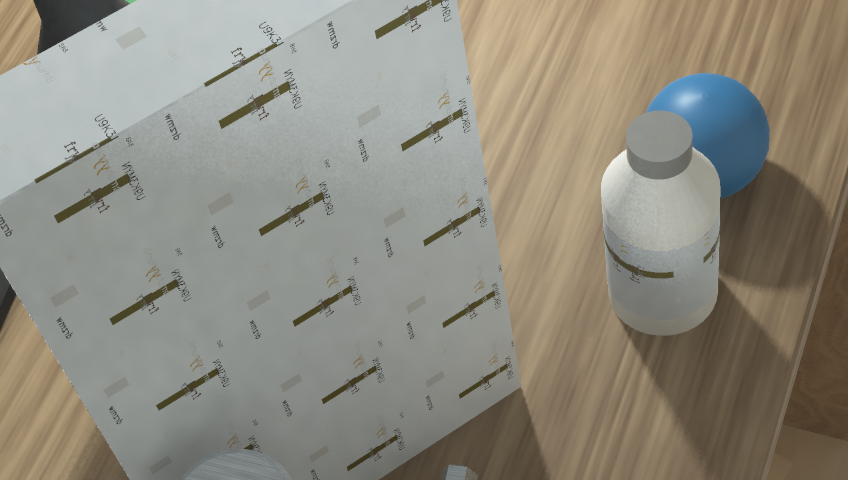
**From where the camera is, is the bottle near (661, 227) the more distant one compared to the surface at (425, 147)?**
Yes.

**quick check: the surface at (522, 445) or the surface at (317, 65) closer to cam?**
The surface at (317, 65).

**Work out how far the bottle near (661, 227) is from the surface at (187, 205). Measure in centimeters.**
25.7 cm.

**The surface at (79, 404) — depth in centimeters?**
84.5 cm.

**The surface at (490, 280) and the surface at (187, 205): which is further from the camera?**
The surface at (490, 280).

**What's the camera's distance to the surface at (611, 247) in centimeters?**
78.5 cm.

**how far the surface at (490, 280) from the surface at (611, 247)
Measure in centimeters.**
8.2 cm.

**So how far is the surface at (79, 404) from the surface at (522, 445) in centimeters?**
23.3 cm.

